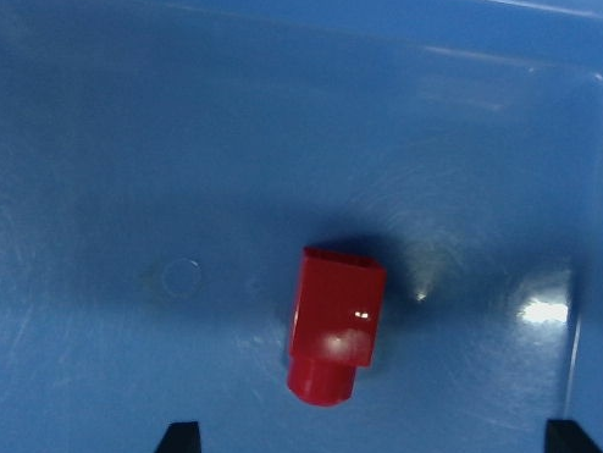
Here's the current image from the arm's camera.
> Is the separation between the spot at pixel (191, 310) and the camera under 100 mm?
no
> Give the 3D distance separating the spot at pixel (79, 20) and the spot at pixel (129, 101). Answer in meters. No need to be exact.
about 0.04 m
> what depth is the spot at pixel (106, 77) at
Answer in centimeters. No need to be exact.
about 23 cm
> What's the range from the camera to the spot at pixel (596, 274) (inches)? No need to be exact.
about 10 in
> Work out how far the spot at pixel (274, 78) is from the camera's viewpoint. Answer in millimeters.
about 233 mm
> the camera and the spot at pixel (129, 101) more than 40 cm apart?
no
